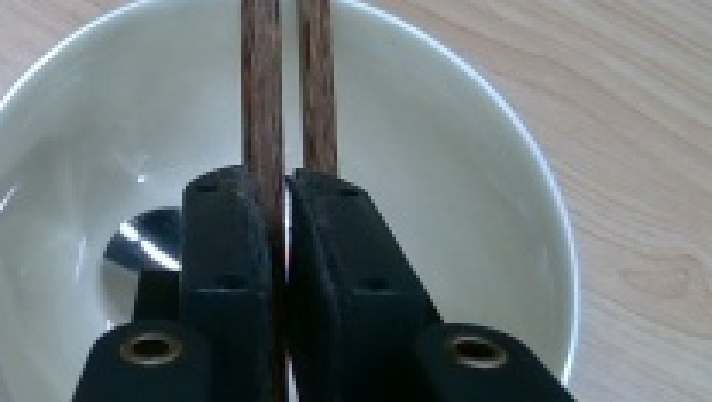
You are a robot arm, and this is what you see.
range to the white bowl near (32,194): 15.4 cm.
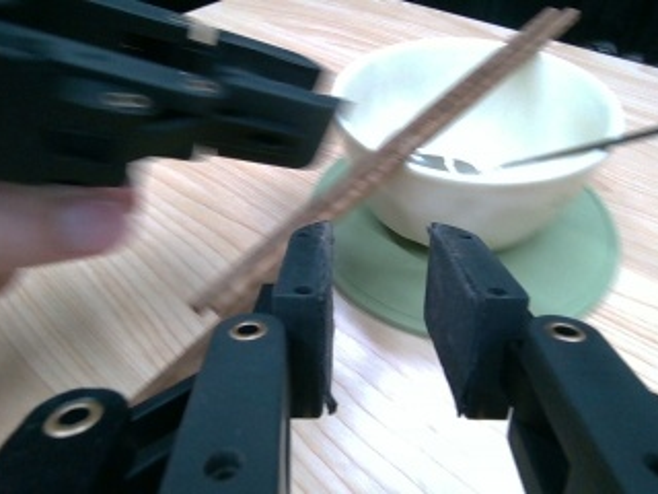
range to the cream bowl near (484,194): 15.8 cm.
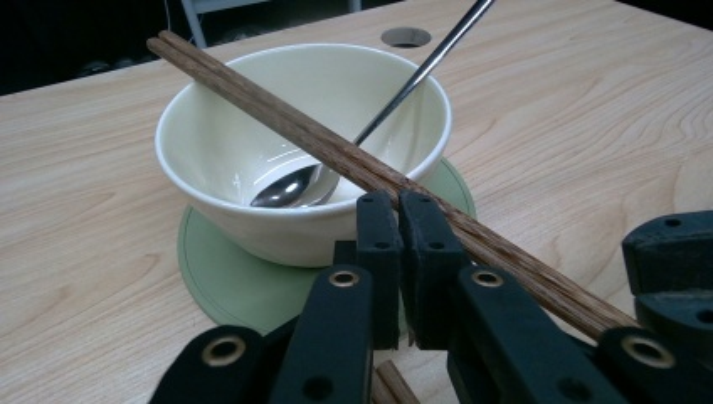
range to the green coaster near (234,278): 17.5 cm.
